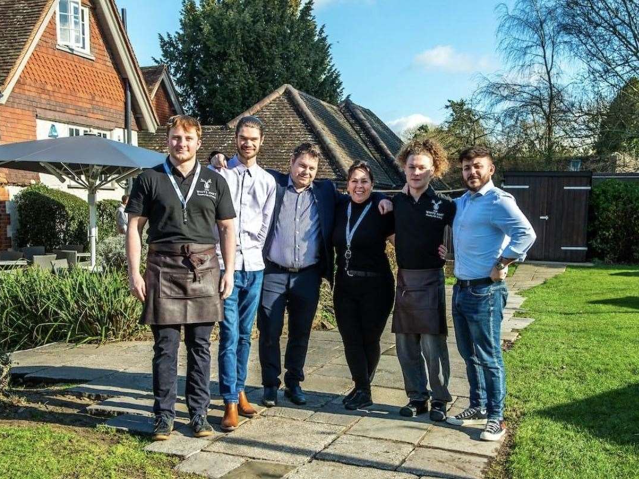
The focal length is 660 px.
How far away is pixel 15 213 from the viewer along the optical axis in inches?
619

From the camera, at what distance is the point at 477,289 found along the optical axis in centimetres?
414

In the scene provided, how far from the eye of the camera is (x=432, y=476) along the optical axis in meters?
3.51

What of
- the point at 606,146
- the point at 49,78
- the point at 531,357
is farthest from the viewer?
the point at 606,146

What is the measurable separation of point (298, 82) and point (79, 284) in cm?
2496

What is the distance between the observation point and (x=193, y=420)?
409cm

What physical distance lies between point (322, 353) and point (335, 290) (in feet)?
6.51

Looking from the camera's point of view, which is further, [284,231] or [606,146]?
[606,146]

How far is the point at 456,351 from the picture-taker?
6657mm

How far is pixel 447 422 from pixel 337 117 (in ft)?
65.9

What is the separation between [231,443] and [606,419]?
2484 mm

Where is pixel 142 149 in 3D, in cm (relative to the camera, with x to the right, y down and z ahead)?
(-293, -149, 1094)

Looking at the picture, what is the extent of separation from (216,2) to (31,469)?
1274 inches

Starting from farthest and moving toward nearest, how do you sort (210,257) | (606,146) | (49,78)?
(606,146), (49,78), (210,257)

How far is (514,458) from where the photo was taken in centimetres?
373

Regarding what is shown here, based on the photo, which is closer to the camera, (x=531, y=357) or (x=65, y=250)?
(x=531, y=357)

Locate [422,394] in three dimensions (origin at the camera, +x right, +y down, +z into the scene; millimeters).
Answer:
(710, 1073, 4585)

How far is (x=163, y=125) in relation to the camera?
25.5 meters

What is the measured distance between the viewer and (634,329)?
7842mm

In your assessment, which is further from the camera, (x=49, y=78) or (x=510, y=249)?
(x=49, y=78)

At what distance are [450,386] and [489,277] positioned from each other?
155 cm

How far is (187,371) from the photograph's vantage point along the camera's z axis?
4.14 metres

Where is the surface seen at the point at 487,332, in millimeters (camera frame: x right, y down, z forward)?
(1055, 585, 4152)
